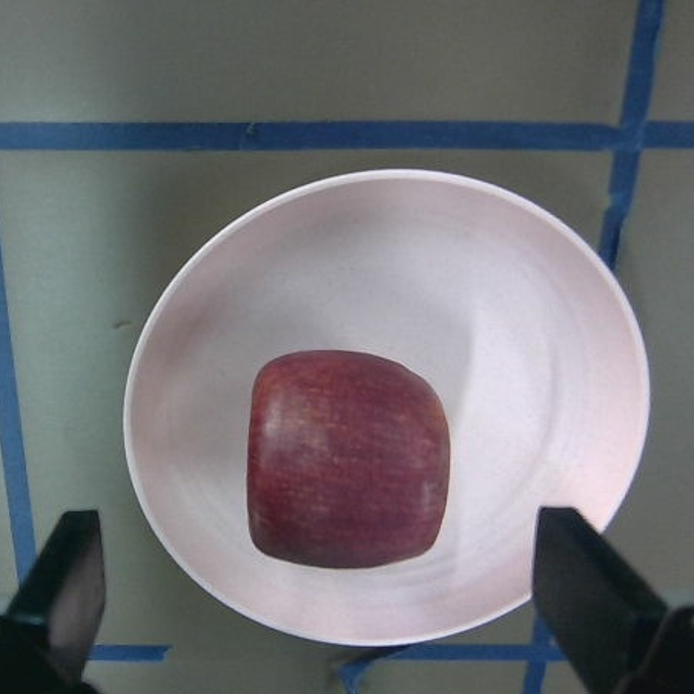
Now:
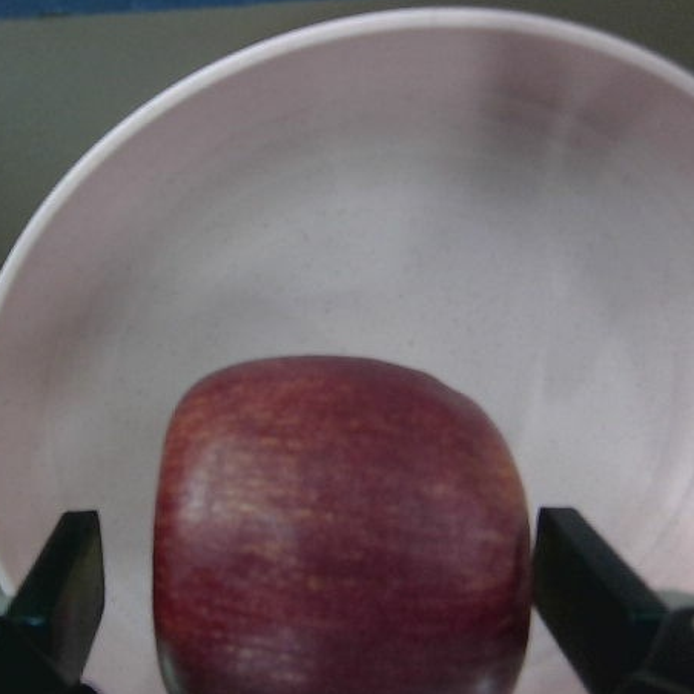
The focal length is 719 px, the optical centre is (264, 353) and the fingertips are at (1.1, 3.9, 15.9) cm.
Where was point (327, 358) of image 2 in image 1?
[344, 352]
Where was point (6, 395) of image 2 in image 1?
[145, 366]
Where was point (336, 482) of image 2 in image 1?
[349, 411]
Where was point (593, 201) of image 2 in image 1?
[499, 270]
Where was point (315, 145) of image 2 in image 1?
[340, 226]
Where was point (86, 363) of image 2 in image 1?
[191, 349]
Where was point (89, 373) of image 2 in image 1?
[192, 356]
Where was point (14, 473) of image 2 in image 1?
[143, 417]
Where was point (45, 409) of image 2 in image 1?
[166, 378]
